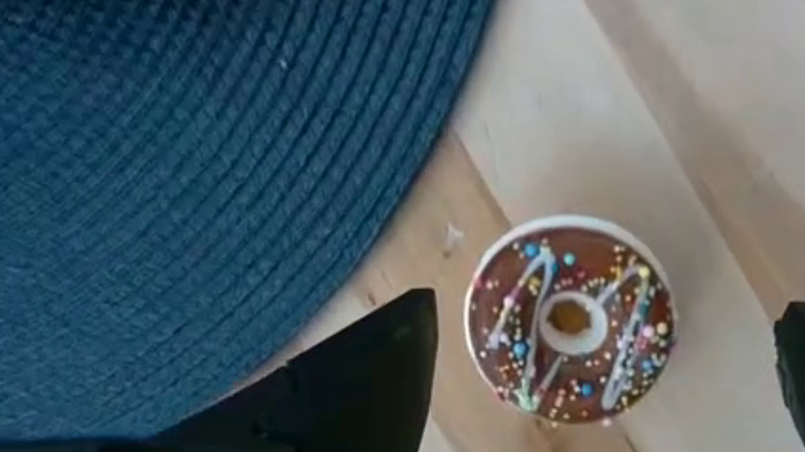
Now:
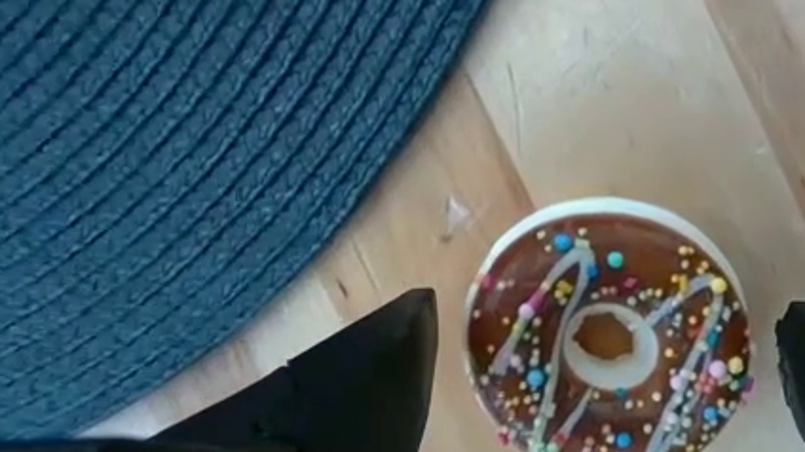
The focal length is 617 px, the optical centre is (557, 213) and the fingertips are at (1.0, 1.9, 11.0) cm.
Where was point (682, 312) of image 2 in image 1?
[620, 293]
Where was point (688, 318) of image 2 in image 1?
[625, 297]
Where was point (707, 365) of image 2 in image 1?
[641, 330]
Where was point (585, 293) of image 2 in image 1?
[550, 285]
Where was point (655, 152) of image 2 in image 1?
[598, 180]
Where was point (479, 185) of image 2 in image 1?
[469, 213]
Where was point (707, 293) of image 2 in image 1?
[636, 278]
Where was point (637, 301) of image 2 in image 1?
[588, 288]
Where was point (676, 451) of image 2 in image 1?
[625, 394]
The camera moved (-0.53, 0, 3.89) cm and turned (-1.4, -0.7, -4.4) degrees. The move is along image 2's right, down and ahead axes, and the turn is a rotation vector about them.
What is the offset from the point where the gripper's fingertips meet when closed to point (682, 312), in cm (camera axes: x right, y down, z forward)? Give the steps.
Same point in image 1: (620, 293)
Lens distortion: small
With the camera's turn undone = (620, 293) rotated by (1.4, 0.7, 4.4) degrees = (622, 283)
Shift in x = 622 − 682 = -60 px
Pixels from centre = 622 − 557 = 65 px
Depth = (focal length × move right − pixels from centre × move ahead) ÷ shift = (617 × (-0.53) − 65 × 3.89) ÷ (-60) = (-327.01 − 252.85) ÷ (-60) = -579.86 ÷ (-60) = 9.7 cm
Right of the camera = (x − centre x) × depth ÷ focal length = (682 − 557) × 9.7 ÷ 617 = 2.0 cm
Down from the camera = (y − centre y) × depth ÷ focal length = (312 − 213) × 9.7 ÷ 617 = 1.6 cm
Offset = (right, down, depth) − fingertips = (2.0, 1.6, 9.7) − (1.0, 1.9, 11.0) = (1.0, -0.3, -1.3) cm
Would closing now pinch that exact spot? yes
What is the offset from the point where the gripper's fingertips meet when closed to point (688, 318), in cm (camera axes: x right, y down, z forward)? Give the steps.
Same point in image 1: (625, 297)
Lens distortion: small
With the camera's turn undone = (625, 297) rotated by (1.4, 0.7, 4.4) degrees = (626, 287)
Shift in x = 626 − 688 = -62 px
Pixels from centre = 626 − 557 = 69 px
Depth = (focal length × move right − pixels from centre × move ahead) ÷ shift = (617 × (-0.53) − 69 × 3.89) ÷ (-62) = (-327.01 − 268.41) ÷ (-62) = -595.42 ÷ (-62) = 9.6 cm
Right of the camera = (x − centre x) × depth ÷ focal length = (688 − 557) × 9.6 ÷ 617 = 2.0 cm
Down from the camera = (y − centre y) × depth ÷ focal length = (318 − 213) × 9.6 ÷ 617 = 1.6 cm
Offset = (right, down, depth) − fingertips = (2.0, 1.6, 9.6) − (1.0, 1.9, 11.0) = (1.0, -0.3, -1.4) cm
Would closing now pinch that exact spot? yes
